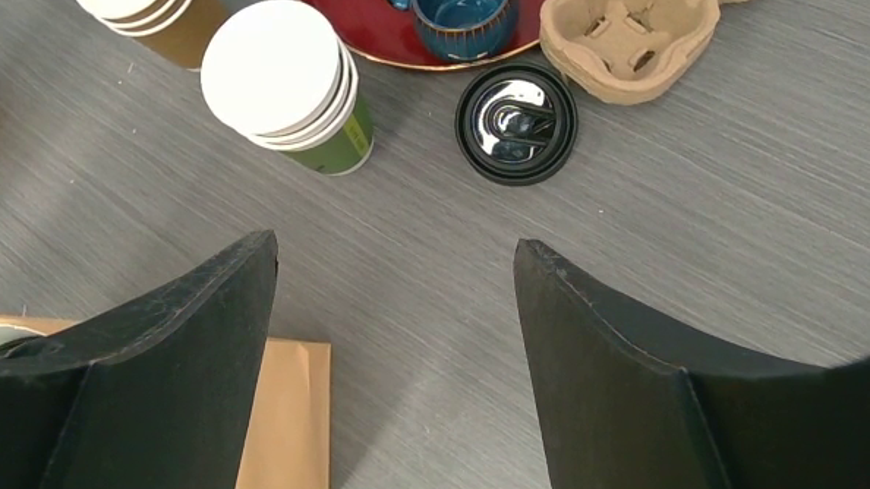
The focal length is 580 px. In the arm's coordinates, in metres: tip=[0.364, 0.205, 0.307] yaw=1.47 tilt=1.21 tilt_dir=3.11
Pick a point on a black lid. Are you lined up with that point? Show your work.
Black lid: at (516, 113)
Spot straight below the gripper: (470, 334)
Error right in the picture ≈ 0.040 m
Error up in the picture ≈ 0.149 m
Picture right, in the arm's axes = (cos(yaw), sin(yaw)) = (cos(1.47), sin(1.47)) = (0.101, 0.995)
Picture up, in the arm's axes = (-sin(yaw), cos(yaw)) = (-0.995, 0.101)
Move = error right × picture right + error up × picture up = 0.040 × (0.101, 0.995) + 0.149 × (-0.995, 0.101) = (-0.144, 0.055) m
New position = tip + move = (0.364, 0.205) + (-0.144, 0.055) = (0.220, 0.260) m
Distance to move = √((-0.144)² + 0.055²) = 0.154 m
Lined up (within 0.02 m)? 0.154 ≥ 0.02, so no
